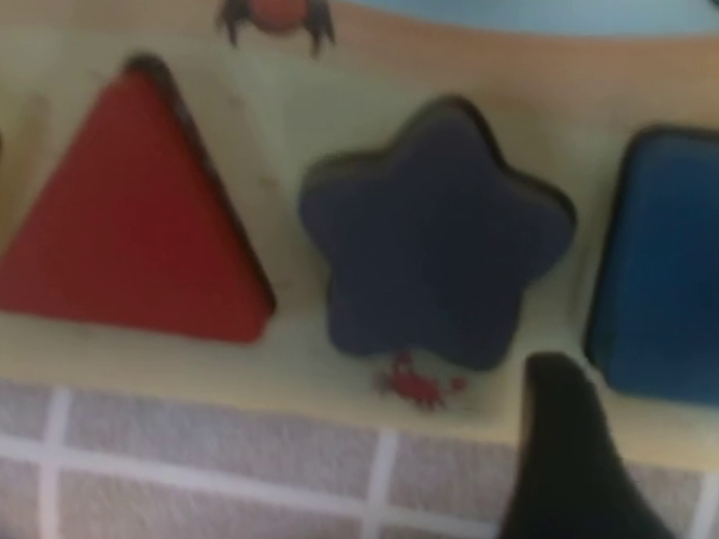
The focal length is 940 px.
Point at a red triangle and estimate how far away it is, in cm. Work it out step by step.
Position in the image: (132, 221)
Edges: (54, 170), (274, 302)
Apparent size = √((274 - 54)² + (302 - 170)²) = 257 px
Actual size ≈ 3.2 cm
Depth = focal length · actual size / apparent size = 940 · 3.2 / 257 = 11.7 cm
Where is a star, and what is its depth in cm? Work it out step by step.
Position in the image: (432, 239)
Edges: (334, 157), (513, 333)
Apparent size = √((513 - 334)² + (333 - 157)²) = 251 px
Actual size ≈ 3.3 cm
Depth = focal length · actual size / apparent size = 940 · 3.3 / 251 = 12.4 cm
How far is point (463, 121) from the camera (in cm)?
11.3
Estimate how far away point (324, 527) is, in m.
0.144
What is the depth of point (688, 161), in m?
0.116
